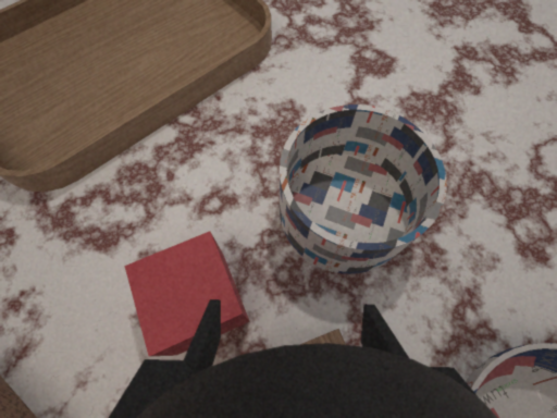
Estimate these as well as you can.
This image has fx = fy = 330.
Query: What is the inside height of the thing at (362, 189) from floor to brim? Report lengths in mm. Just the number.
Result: 58
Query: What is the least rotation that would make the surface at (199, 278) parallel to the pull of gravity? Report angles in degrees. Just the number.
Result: 90
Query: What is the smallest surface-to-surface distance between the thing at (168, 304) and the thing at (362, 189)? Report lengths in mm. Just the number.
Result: 51
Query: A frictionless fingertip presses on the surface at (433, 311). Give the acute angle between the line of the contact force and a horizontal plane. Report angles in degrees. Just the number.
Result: 90
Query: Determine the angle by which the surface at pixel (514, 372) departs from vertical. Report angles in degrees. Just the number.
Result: 44
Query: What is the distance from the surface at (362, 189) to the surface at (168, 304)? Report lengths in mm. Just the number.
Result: 172
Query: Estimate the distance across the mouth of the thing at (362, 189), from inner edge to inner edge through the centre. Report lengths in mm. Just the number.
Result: 99
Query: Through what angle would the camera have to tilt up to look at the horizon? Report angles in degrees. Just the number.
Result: 67
